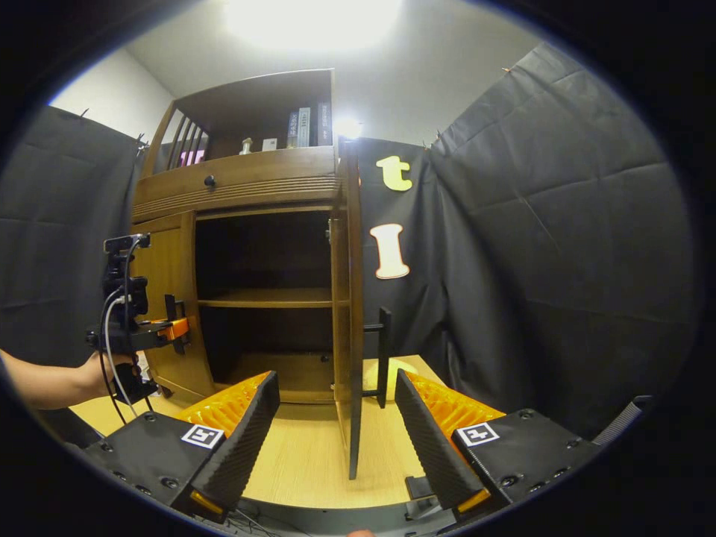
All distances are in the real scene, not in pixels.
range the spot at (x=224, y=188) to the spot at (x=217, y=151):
571 millimeters
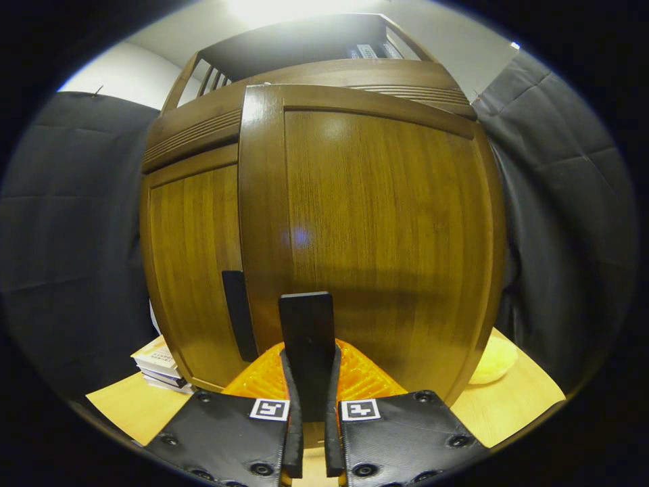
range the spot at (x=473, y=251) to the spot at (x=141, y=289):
1038 millimeters
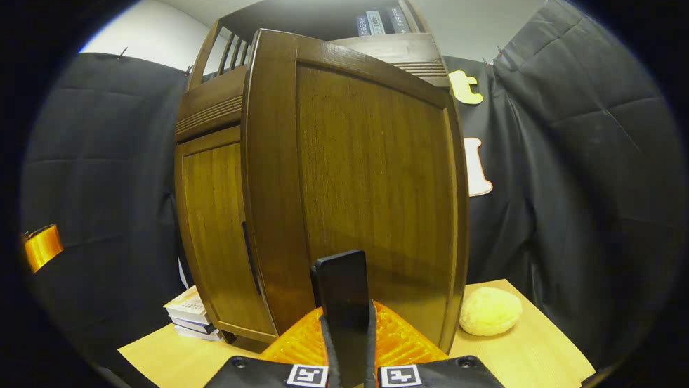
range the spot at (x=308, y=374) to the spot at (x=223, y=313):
493 millimeters
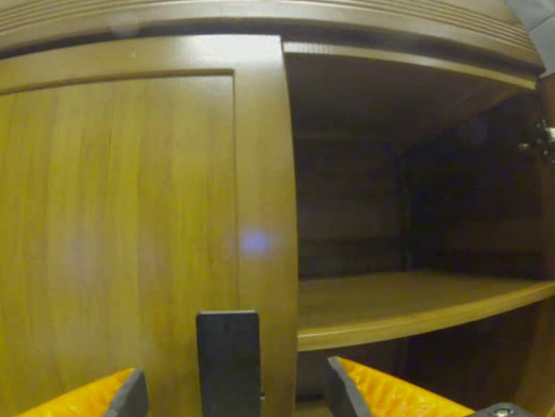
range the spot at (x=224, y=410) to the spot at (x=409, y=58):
309 millimeters
